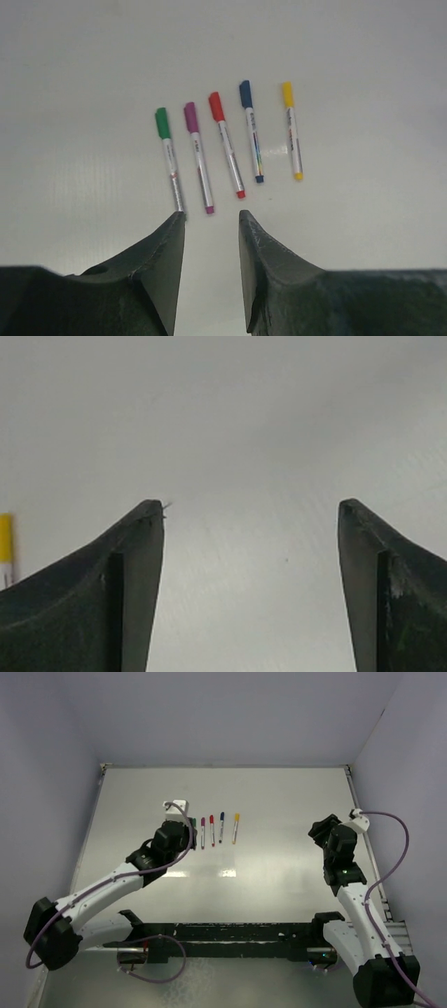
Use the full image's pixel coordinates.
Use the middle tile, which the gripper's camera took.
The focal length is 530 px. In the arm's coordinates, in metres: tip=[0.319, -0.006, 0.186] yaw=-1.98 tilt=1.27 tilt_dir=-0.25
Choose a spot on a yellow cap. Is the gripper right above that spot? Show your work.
Yellow cap: at (1, 535)
Going straight down, the gripper lands at: (393, 576)
Offset right in the image ≈ -0.308 m
Offset up in the image ≈ 0.047 m
Image right, in the arm's axes = (cos(yaw), sin(yaw)) = (cos(-1.98), sin(-1.98)) = (-0.398, -0.917)
Image up, in the arm's axes = (-sin(yaw), cos(yaw)) = (0.917, -0.398)
Move = offset right × image right + offset up × image up = -0.308 × (-0.398, -0.917) + 0.047 × (0.917, -0.398) = (0.166, 0.264) m
Goal = tip + move = (0.319, -0.006) + (0.166, 0.264) = (0.485, 0.258) m
Distance to move = √(0.166² + 0.264²) = 0.312 m
Lined up (within 0.02 m)? 0.312 ≥ 0.02, so no
